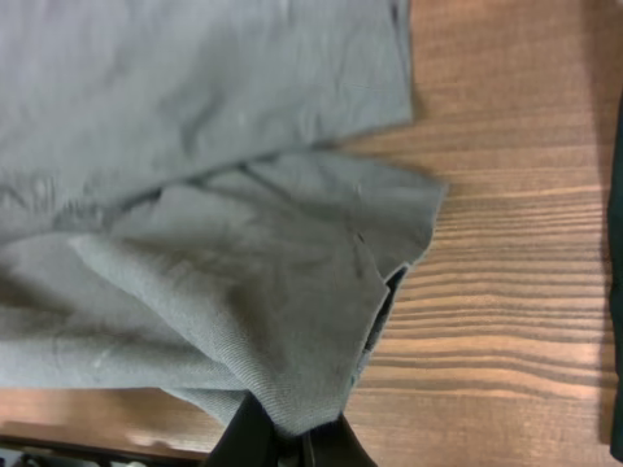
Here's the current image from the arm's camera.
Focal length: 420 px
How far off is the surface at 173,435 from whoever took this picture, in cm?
Around 41.0 centimeters.

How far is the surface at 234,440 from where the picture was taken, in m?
It's roughly 0.060 meters from the lens.

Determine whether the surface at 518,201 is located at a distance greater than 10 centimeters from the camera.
Yep.

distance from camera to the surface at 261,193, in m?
Depth: 0.320 meters.

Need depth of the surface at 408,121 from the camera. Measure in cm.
I'd say 30.5 centimeters.

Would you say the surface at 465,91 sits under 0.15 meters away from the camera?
Nope.

